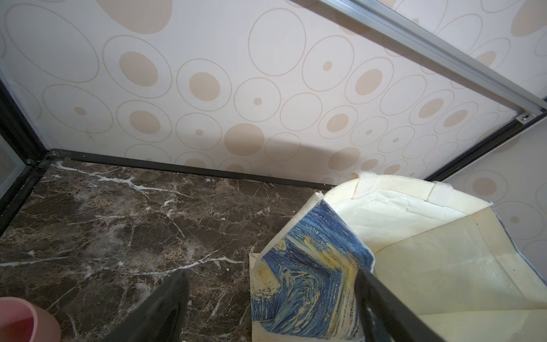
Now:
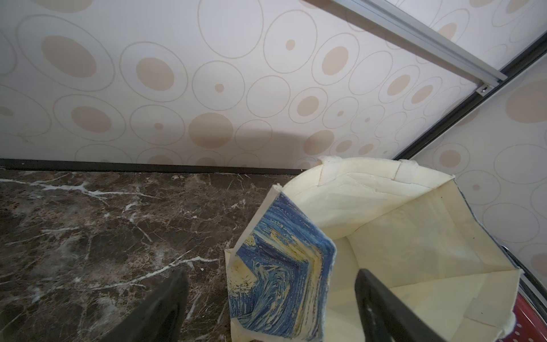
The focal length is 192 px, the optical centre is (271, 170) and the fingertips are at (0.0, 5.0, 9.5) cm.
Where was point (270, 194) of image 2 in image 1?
[311, 200]
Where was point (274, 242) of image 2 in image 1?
[307, 247]
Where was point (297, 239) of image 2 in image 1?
[332, 246]
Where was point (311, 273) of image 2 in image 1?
[346, 280]
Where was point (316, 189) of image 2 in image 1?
[349, 202]
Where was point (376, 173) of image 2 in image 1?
[409, 192]
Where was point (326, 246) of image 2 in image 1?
[363, 255]
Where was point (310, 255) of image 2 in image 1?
[344, 263]
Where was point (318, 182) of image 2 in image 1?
[352, 195]
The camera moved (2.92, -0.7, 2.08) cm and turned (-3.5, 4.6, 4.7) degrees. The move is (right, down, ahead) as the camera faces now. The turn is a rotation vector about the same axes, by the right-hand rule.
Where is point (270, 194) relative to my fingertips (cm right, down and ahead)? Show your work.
Same point in image 1: (311, 200)
Lens distortion: small
Without the rotation = (311, 200) rotated by (3.5, -4.6, -4.7) degrees = (297, 185)
Disparity in x = 297 − 270 = 27 px
Pixels from centre = 297 − 271 = 26 px
Depth = (focal length × move right − pixels from centre × move ahead) ÷ disparity = (192 × 2.92 − 26 × 2.08) ÷ 27 = (560.64 − 54.08) ÷ 27 = 506.56 ÷ 27 = 18.8 cm
Right of the camera ≈ -0.1 cm
Down from the camera ≈ 2.2 cm
From the fingertips = (right, down, depth) − fingertips = (-0.1, 2.2, 18.8) − (0.0, 5.0, 9.5) = (-0.1, -2.8, 9.3) cm
Between the fingers? no
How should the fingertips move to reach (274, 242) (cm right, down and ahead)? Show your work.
Same point in image 1: (307, 247)
Lens distortion: small
Without the rotation = (307, 247) rotated by (3.5, -4.6, -4.7) degrees = (296, 230)
Disparity in x = 296 − 274 = 22 px
Pixels from centre = 296 − 271 = 25 px
Depth = (focal length × move right − pixels from centre × move ahead) ÷ disparity = (192 × 2.92 − 25 × 2.08) ÷ 22 = (560.64 − 52) ÷ 22 = 508.64 ÷ 22 = 23.1 cm
Right of the camera ≈ 0.4 cm
Down from the camera ≈ 8.1 cm
From the fingertips = (right, down, depth) − fingertips = (0.4, 8.1, 23.1) − (0.0, 5.0, 9.5) = (0.4, 3.1, 13.6) cm
Between the fingers? no
